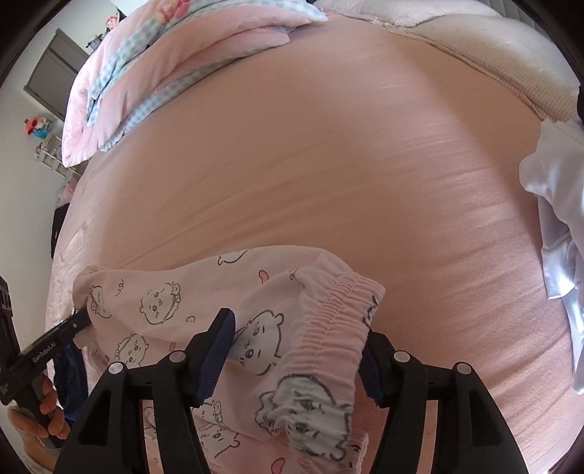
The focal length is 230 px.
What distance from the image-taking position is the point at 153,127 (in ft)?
1.451

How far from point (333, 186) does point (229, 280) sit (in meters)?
0.105

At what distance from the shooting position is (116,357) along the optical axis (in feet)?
0.493

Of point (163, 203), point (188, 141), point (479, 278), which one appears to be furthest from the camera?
point (188, 141)

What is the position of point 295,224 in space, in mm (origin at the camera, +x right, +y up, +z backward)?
(3, 22, -171)

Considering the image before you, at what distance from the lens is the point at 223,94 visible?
33.1 cm

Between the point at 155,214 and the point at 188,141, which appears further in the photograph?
the point at 188,141

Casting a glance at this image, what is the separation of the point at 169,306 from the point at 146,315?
0.097 feet

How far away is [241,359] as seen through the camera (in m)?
0.108

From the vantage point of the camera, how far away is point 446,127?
0.148 meters

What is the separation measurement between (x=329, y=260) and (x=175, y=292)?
5.03 inches

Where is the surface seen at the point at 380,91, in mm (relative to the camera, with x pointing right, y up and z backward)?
(101, 184, -192)

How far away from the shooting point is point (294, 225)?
171 mm

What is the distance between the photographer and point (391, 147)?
163 millimetres

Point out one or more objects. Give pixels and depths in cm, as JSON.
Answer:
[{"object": "gathered elastic waistband", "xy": [339, 321], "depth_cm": 8.5}]

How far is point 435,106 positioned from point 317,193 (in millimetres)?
166

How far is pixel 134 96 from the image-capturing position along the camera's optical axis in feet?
1.268

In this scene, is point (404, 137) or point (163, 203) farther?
point (163, 203)
